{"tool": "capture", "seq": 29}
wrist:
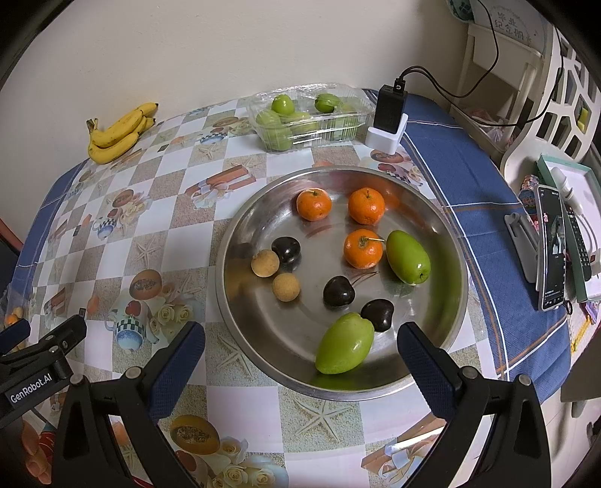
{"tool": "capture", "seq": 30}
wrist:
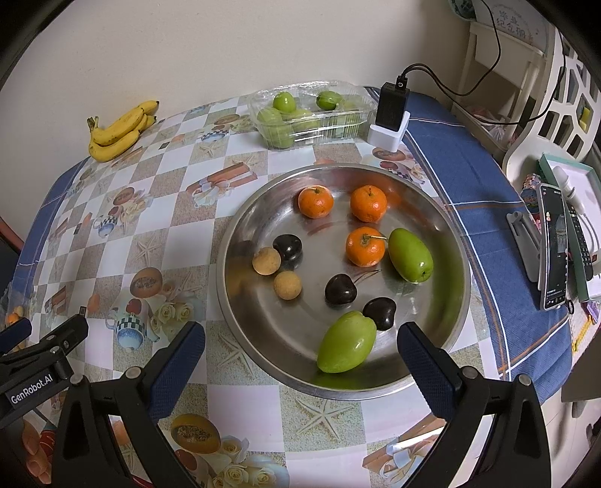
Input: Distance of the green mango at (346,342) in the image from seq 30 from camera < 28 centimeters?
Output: Yep.
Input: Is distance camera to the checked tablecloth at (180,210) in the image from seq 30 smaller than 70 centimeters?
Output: Yep.
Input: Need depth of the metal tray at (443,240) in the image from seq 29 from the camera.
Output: 20.4 centimeters.
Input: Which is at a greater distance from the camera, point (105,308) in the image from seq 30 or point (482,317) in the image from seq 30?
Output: Point (105,308) in the image from seq 30.
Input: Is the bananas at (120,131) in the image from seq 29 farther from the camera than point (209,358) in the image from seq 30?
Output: Yep.
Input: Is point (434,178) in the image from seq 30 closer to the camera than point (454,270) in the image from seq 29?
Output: Nope.
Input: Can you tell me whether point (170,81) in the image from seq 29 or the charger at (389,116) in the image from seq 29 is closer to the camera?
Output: The charger at (389,116) in the image from seq 29.
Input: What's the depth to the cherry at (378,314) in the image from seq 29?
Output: 17.8 centimeters.
